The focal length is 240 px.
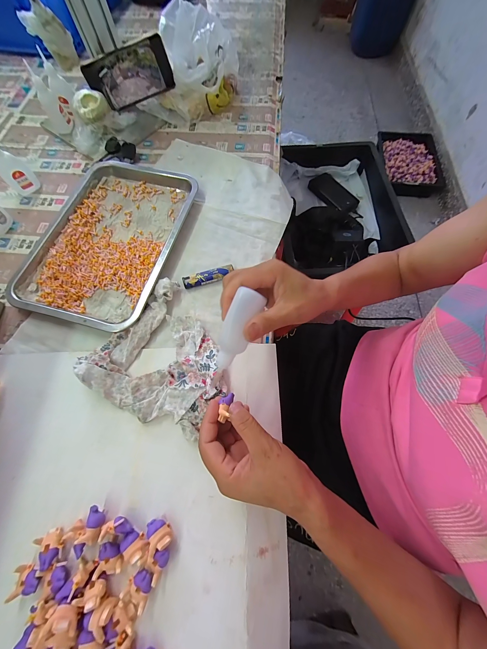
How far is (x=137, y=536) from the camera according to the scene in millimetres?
249

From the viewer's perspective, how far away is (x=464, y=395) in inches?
7.53

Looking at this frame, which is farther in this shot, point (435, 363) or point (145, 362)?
point (145, 362)

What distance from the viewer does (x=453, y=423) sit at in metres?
0.19

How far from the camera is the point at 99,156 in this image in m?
0.47

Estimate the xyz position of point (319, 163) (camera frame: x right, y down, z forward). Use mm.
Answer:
(229, -488, 724)

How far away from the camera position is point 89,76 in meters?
0.47

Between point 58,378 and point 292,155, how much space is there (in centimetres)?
78.7

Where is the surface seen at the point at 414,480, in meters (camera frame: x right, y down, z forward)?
(0.154, 0.141, 0.216)

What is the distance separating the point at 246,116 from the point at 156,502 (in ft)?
2.33

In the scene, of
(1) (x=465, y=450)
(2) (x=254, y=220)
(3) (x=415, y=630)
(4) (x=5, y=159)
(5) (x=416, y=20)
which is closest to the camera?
(1) (x=465, y=450)

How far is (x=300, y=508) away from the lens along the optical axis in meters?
0.21

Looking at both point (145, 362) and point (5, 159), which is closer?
point (145, 362)

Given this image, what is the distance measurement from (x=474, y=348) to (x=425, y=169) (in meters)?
1.58

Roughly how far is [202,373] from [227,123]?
0.54 m

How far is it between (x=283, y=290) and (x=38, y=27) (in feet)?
1.77

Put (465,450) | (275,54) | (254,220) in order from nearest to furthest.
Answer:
(465,450), (254,220), (275,54)

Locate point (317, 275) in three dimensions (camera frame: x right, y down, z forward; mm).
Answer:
(170, -113, 548)

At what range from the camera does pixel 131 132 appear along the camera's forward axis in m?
0.50

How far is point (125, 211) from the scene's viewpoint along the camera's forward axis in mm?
425

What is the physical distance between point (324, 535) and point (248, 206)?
45.7cm

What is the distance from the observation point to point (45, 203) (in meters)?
0.44

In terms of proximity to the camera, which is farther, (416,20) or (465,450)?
(416,20)
